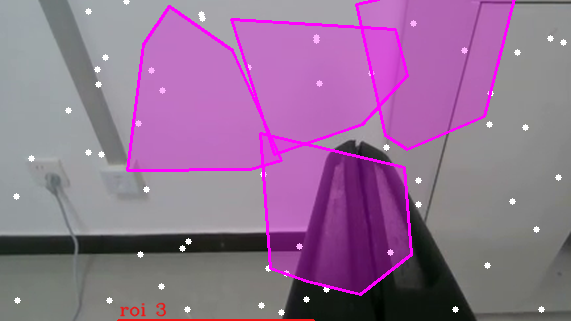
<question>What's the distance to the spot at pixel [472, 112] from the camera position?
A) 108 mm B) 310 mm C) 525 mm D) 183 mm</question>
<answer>C)</answer>
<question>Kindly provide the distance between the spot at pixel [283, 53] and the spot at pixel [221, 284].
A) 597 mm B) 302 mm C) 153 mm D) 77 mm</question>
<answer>A)</answer>
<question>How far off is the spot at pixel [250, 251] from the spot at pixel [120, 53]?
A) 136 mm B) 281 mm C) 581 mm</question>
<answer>C)</answer>
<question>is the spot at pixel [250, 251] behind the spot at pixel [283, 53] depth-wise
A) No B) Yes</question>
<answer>B)</answer>
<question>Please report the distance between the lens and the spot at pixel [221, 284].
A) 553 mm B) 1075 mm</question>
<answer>B)</answer>
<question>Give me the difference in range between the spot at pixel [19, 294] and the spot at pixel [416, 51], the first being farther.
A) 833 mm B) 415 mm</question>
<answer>B)</answer>
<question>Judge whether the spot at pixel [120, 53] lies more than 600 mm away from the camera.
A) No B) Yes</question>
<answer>B)</answer>
